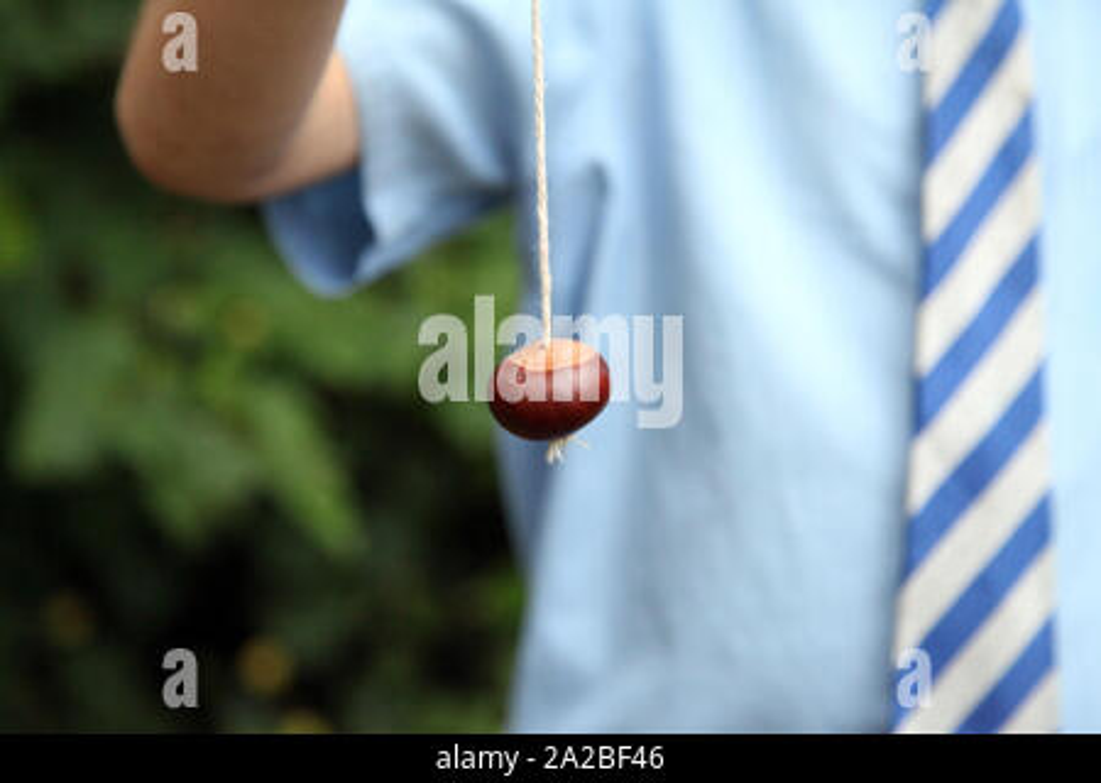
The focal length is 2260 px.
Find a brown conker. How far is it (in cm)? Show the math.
Position in the image: (549, 390)
Edges: (490, 407), (607, 370)
Size in the image = sqrt((607 - 490)^2 + (407 - 370)^2) = 123 px
Real size: about 3.2 cm
Distance = focal length * real size / size in the image = 2260 * 3.2 / 123 = 58.8 cm
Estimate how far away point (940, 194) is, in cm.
69.9
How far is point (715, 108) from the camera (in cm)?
73.2
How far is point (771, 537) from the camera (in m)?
0.713
